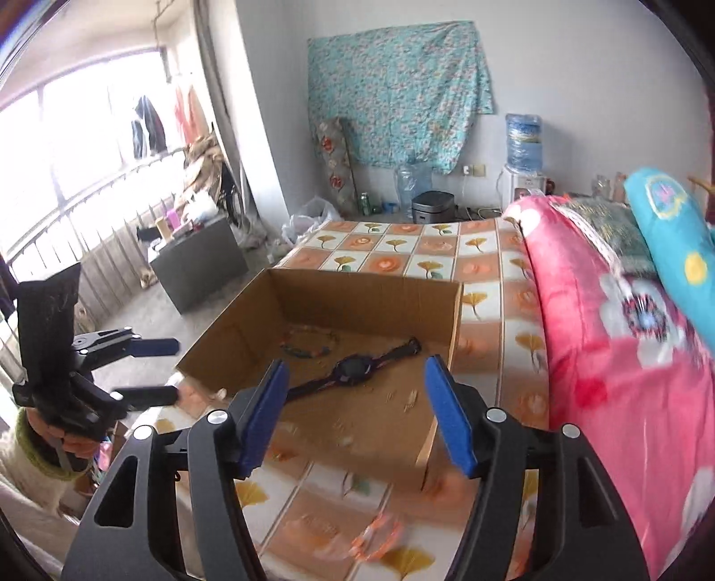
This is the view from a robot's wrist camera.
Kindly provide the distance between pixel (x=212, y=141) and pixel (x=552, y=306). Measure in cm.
227.7

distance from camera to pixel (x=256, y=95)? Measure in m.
1.314

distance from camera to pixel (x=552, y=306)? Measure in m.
0.360

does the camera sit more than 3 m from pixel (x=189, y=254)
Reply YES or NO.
NO

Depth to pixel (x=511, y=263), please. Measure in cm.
46.9

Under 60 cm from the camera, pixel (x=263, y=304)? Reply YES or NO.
YES

